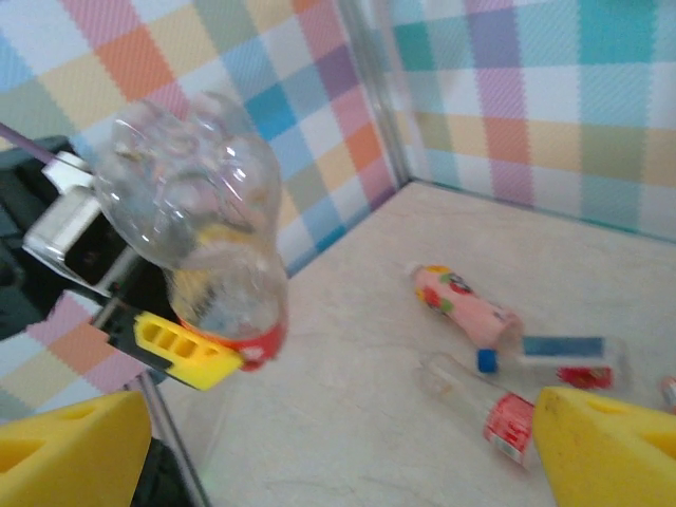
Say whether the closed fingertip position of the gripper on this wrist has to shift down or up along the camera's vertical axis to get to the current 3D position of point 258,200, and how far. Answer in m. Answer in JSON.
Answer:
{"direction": "up", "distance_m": 0.055}

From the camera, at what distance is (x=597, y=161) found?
63.5 centimetres

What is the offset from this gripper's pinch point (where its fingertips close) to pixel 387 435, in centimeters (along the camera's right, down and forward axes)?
(6.9, 20.0, 44.4)

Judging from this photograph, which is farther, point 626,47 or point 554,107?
point 554,107

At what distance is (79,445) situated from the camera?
6.9 cm

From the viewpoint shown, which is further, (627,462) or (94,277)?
(94,277)

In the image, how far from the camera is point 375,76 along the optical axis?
887mm

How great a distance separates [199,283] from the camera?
190mm

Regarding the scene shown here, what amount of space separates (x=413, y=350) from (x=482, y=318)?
0.395ft

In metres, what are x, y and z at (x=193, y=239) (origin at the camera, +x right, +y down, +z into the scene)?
(-0.047, -0.005, 0.141)

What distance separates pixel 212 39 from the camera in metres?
0.702

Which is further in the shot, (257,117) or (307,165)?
(307,165)

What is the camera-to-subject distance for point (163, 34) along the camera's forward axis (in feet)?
2.162

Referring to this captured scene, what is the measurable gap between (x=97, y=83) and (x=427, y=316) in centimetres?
62.6

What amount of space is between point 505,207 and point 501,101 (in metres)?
0.198

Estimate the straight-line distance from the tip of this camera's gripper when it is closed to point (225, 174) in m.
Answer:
0.086

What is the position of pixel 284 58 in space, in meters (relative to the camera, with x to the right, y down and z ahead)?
(-0.092, -0.373, 0.784)

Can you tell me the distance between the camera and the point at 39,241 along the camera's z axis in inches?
8.02

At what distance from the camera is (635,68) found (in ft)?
1.706

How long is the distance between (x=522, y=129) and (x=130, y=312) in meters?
0.683

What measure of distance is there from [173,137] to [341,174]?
82.7cm

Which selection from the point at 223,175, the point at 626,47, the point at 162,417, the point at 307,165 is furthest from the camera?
the point at 307,165

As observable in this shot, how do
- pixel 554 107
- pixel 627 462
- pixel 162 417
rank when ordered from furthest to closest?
pixel 162 417 → pixel 554 107 → pixel 627 462

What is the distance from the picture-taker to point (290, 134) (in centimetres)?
84.2

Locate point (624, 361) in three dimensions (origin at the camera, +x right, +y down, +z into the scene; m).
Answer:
(0.352, 0.129, 0.495)

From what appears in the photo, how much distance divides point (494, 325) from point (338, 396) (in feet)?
0.802

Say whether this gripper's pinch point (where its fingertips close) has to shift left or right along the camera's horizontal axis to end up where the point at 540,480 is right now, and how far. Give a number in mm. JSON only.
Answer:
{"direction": "right", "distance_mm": 218}
